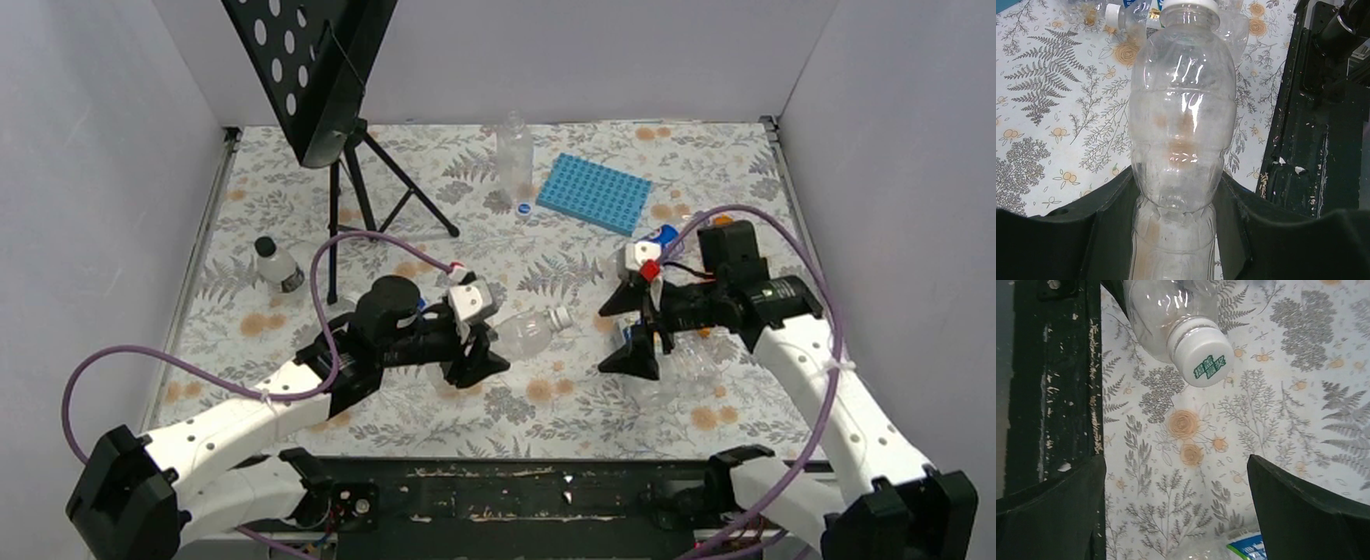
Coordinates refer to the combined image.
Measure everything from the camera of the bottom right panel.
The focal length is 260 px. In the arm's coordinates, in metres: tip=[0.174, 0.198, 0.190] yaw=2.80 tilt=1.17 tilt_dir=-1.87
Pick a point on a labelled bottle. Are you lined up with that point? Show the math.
Labelled bottle: pixel (1231, 559)
Where the gripper would land if lowered straight down: (1191, 485)
Gap right in the image ≈ 0.039 m
Gap up in the image ≈ -0.073 m
Image right, in the arm's axes = (cos(yaw), sin(yaw)) = (cos(2.80), sin(2.80)) = (-0.942, 0.335)
Image up, in the arm's axes = (-sin(yaw), cos(yaw)) = (-0.335, -0.942)
Move = gap right · image right + gap up · image up = 0.039 · (-0.942, 0.335) + (-0.073) · (-0.335, -0.942) = (-0.012, 0.082) m
Goal = tip + move = (0.174, 0.198) + (-0.012, 0.082) = (0.162, 0.280) m
Length of the move = √((-0.012)² + 0.082²) = 0.083 m
Lined up (within 0.02 m)? 0.083 ≥ 0.02, so no
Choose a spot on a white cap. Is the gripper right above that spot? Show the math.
White cap: pixel (1205, 359)
Where the gripper would land if lowered straight down: (1191, 485)
Gap right in the image ≈ 0.017 m
Gap up in the image ≈ 0.043 m
Image right, in the arm's axes = (cos(yaw), sin(yaw)) = (cos(2.80), sin(2.80)) = (-0.942, 0.335)
Image up, in the arm's axes = (-sin(yaw), cos(yaw)) = (-0.335, -0.942)
Move = gap right · image right + gap up · image up = 0.017 · (-0.942, 0.335) + 0.043 · (-0.335, -0.942) = (-0.030, -0.035) m
Goal = tip + move = (0.174, 0.198) + (-0.030, -0.035) = (0.144, 0.163) m
Length of the move = √((-0.030)² + (-0.035)²) = 0.046 m
Lined up (within 0.02 m)? 0.046 ≥ 0.02, so no
